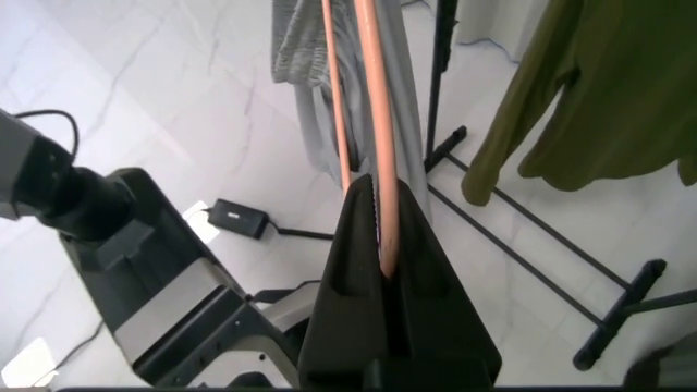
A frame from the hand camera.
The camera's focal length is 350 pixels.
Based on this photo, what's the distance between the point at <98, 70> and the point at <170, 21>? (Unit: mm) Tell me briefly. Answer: That's roughly 425 mm.
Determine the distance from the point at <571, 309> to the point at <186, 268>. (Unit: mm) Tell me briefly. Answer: roughly 1045 mm
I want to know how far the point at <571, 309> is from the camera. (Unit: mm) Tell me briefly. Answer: Estimated at 998 mm.
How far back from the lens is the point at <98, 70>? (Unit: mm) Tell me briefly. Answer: It's roughly 1684 mm from the lens.
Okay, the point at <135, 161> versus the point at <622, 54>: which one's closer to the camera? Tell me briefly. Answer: The point at <622, 54> is nearer.
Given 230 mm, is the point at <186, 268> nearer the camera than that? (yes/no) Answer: No
